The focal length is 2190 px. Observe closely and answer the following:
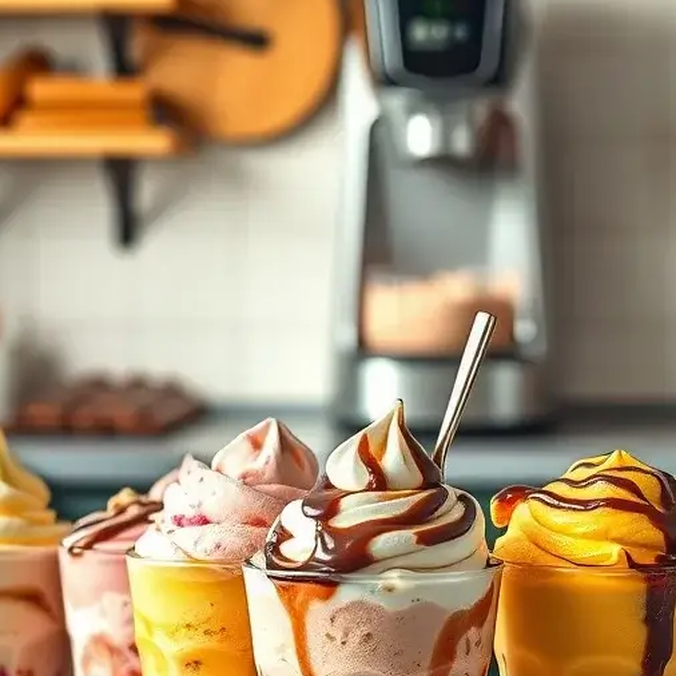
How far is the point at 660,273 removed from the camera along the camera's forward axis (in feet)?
11.4

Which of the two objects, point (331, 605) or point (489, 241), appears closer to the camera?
point (331, 605)

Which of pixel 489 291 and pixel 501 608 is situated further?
pixel 489 291

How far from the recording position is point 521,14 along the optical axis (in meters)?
3.10

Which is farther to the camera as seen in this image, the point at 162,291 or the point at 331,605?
the point at 162,291

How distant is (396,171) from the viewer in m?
3.14

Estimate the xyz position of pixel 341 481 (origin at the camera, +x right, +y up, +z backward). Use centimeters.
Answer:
(0, -6, -88)

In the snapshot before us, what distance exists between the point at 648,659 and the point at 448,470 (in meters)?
1.83

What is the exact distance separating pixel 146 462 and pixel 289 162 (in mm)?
795

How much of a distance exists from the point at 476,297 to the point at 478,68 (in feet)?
1.05

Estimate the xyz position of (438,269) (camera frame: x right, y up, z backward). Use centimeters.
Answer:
(15, 10, -315)

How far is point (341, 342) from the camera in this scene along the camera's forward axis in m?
3.08

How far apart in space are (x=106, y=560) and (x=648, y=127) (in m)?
2.60

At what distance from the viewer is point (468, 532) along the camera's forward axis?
34.1 inches

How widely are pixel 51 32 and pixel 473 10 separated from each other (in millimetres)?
809

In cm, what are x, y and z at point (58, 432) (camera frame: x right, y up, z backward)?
(-39, -13, -308)

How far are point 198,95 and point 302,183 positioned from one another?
22 cm

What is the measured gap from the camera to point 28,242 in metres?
3.56

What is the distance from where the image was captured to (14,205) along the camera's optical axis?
3.56 metres

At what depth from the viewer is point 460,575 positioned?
0.85 metres

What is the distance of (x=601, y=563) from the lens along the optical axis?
0.88 meters
